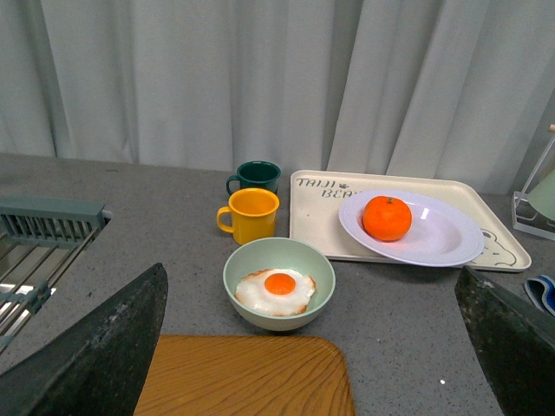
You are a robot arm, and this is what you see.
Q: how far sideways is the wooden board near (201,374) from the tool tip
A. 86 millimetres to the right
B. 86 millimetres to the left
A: B
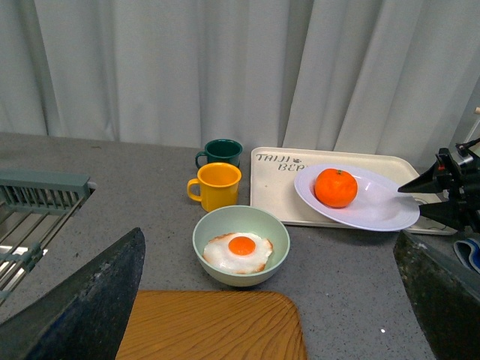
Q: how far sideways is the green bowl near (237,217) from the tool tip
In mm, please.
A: 13 millimetres to the left
